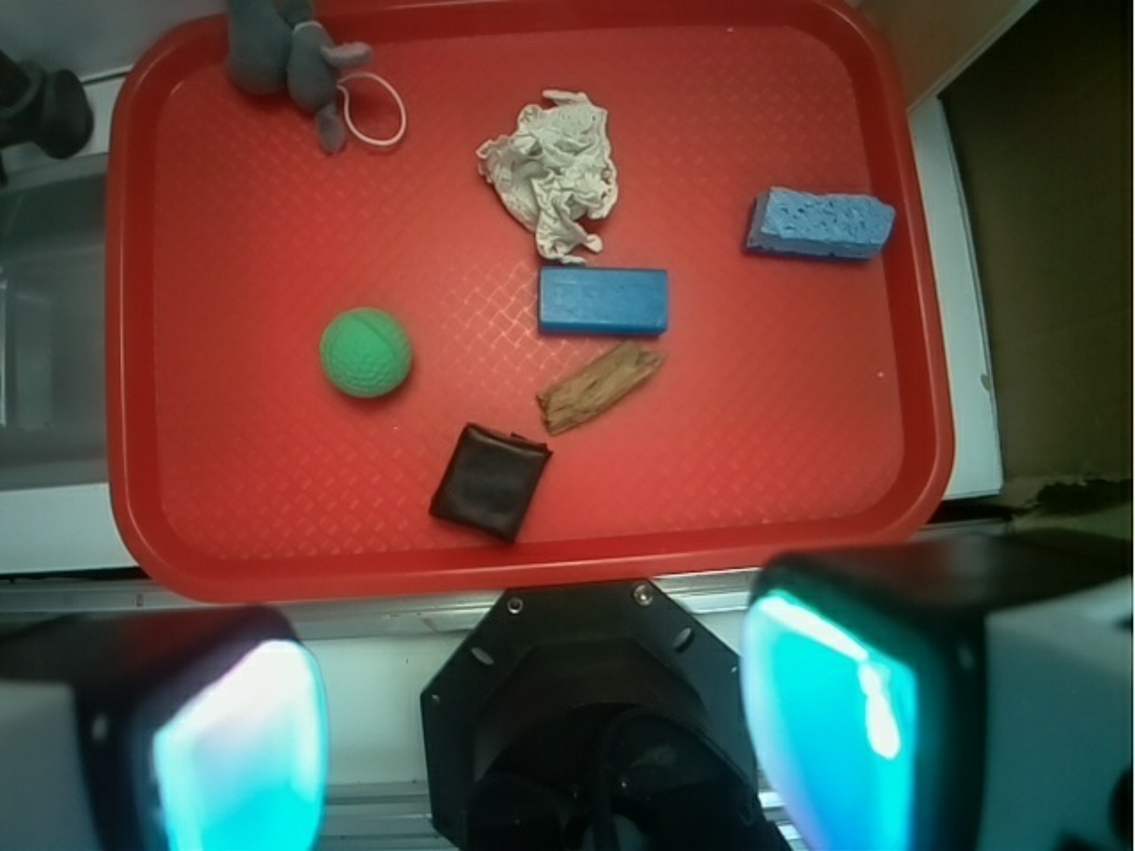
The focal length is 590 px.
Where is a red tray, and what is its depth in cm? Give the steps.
Pixel: (194, 442)
Edge pixels: (107, 312), (930, 263)
Apparent span = sqrt((930 - 107)**2 + (312 - 263)**2) = 824 px
True span ~ 41.0 cm
Distance from the camera = focal length * true span / apparent span = 590 * 41.0 / 824 = 29.4 cm
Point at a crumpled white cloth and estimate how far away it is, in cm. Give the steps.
Pixel: (552, 167)
Edge pixels: (520, 112), (600, 218)
Apparent span = sqrt((600 - 520)**2 + (218 - 112)**2) = 133 px
True span ~ 6.6 cm
Distance from the camera = focal length * true span / apparent span = 590 * 6.6 / 133 = 29.3 cm
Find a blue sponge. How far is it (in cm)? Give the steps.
Pixel: (820, 224)
Edge pixels: (750, 219), (890, 230)
Apparent span = sqrt((890 - 750)**2 + (230 - 219)**2) = 140 px
True span ~ 6.8 cm
Distance from the camera = focal length * true span / apparent span = 590 * 6.8 / 140 = 28.7 cm
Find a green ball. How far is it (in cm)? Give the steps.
Pixel: (367, 351)
Edge pixels: (320, 353), (412, 353)
Apparent span = 412 - 320 = 92 px
True span ~ 4.1 cm
Distance from the camera = focal length * true span / apparent span = 590 * 4.1 / 92 = 26.3 cm
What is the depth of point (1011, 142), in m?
0.268
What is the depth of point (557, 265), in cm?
29.0
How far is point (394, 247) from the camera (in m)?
0.291
